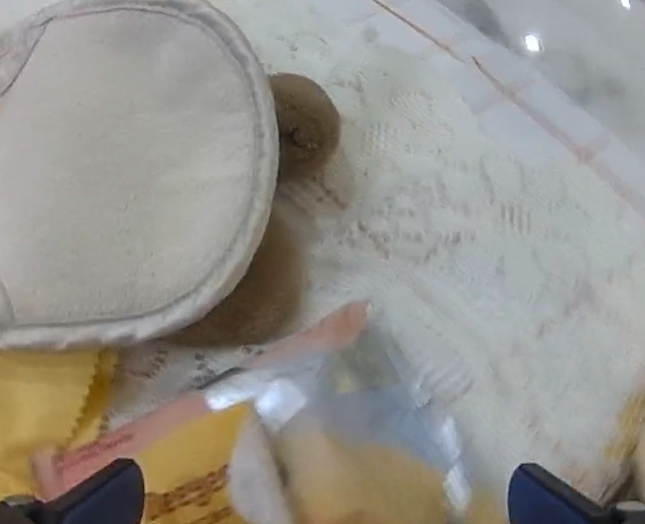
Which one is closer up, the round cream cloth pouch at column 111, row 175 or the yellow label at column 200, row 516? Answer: the yellow label
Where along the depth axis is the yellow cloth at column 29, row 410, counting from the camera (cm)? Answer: 18.4 cm
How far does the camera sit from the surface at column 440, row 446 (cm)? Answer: 17.5 cm
